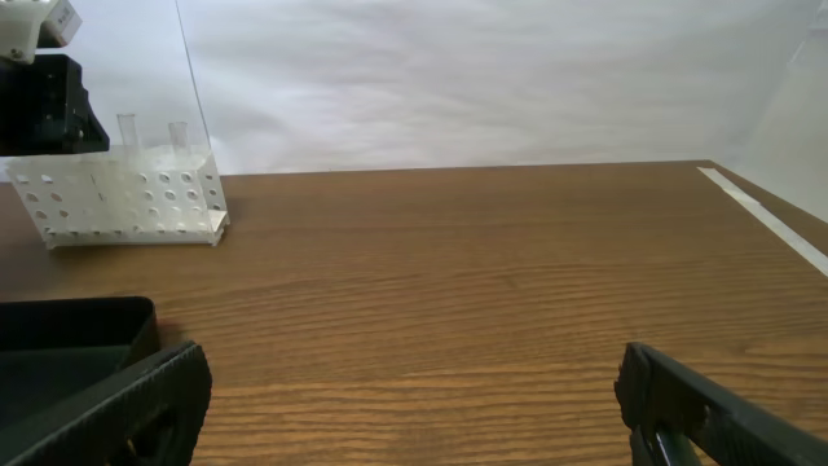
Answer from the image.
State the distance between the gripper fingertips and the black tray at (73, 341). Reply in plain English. Measured at the fingertips, my distance to the black tray at (73, 341) is 34.6cm.
